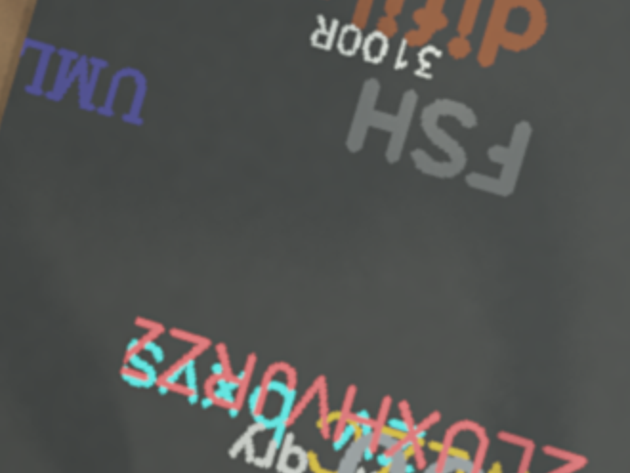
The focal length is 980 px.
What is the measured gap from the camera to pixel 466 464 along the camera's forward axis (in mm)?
156

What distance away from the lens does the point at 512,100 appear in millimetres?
159

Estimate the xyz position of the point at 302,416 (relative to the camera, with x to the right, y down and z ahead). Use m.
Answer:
(-0.002, 0.030, 0.161)

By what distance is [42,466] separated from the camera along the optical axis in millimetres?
167

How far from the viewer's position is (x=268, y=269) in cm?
16.3

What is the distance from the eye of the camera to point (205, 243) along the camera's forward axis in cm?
16.5

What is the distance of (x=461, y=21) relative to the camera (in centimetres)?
16.1

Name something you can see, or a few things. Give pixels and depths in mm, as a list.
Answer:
- book (449, 327): 158 mm

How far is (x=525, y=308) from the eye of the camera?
0.16 metres

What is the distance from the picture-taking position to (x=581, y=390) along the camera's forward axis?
0.507 feet
